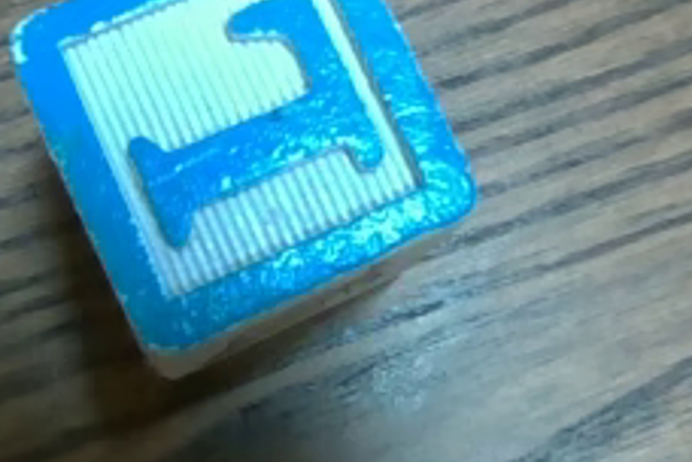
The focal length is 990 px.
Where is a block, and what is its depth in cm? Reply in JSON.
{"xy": [259, 156], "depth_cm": 7.7}
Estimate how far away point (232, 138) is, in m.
0.077
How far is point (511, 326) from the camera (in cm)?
10.7
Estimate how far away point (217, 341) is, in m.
0.078
